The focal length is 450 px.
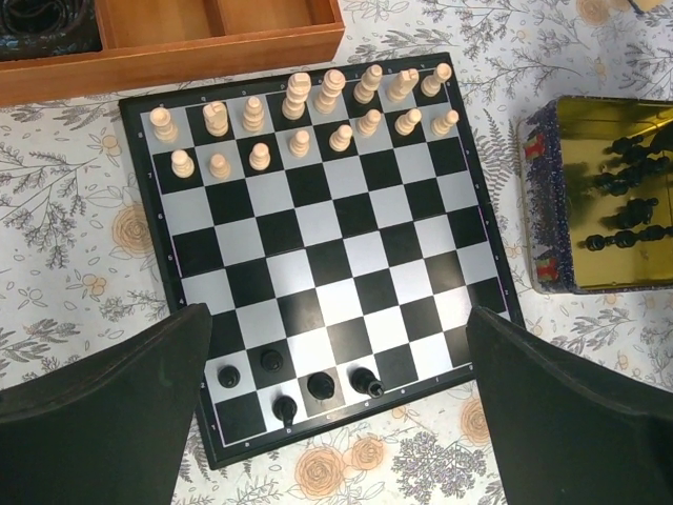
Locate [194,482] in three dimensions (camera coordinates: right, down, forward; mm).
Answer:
(-107, 172, 337)

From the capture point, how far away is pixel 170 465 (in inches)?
4.52

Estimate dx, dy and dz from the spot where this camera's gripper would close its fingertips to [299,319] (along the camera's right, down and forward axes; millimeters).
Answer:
(-30, 31, 201)

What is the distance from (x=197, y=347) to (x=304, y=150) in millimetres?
249

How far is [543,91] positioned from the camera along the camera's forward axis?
0.442 metres

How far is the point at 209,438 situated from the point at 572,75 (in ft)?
1.553

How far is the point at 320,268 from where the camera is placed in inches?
14.10

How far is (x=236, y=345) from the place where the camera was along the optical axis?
0.339 meters

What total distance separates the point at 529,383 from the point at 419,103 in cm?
33.5

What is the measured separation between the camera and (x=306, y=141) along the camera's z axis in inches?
13.41

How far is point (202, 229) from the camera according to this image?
1.126 ft

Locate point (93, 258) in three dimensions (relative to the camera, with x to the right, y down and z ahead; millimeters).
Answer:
(-182, 4, 340)

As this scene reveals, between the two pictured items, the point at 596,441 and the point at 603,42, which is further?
the point at 603,42

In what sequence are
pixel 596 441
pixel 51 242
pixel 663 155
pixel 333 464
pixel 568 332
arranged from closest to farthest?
pixel 596 441 → pixel 51 242 → pixel 333 464 → pixel 568 332 → pixel 663 155

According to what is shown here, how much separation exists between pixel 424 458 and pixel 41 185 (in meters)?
0.370

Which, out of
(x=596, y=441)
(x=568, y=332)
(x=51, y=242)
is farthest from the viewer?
(x=568, y=332)

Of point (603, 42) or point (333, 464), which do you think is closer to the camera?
point (333, 464)

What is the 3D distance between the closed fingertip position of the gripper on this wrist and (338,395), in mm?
220

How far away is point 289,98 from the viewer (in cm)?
33.5

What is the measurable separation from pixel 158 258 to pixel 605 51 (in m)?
0.482

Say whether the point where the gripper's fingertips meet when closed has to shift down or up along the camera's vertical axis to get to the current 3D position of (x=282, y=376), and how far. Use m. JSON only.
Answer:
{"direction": "down", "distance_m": 0.073}

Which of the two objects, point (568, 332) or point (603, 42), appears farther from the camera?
point (603, 42)

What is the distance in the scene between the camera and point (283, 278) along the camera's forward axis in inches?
13.84

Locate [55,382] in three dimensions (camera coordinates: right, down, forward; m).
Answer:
(-0.051, 0.024, 0.083)

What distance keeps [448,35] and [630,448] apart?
0.436 meters

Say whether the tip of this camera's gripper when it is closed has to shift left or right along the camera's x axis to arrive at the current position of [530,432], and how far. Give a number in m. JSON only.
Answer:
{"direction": "right", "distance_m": 0.041}

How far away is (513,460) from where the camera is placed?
108 millimetres
